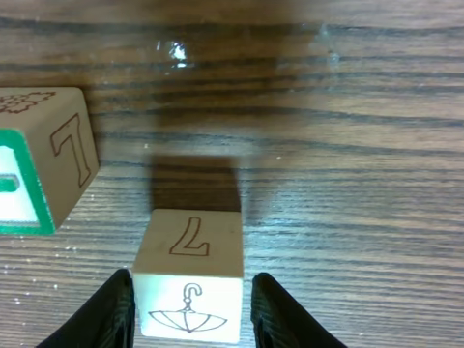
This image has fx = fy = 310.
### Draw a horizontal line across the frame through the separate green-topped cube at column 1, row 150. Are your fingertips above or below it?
below

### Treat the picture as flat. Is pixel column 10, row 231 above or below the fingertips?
above

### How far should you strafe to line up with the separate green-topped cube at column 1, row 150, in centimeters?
left by 4.3cm

